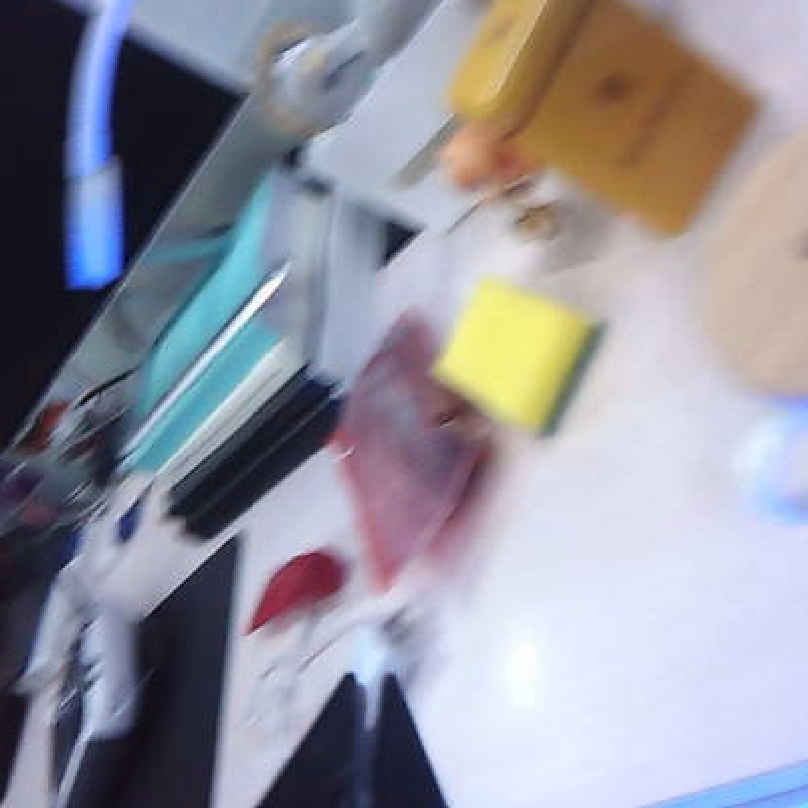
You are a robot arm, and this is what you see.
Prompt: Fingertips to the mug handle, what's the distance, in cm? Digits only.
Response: 22.3

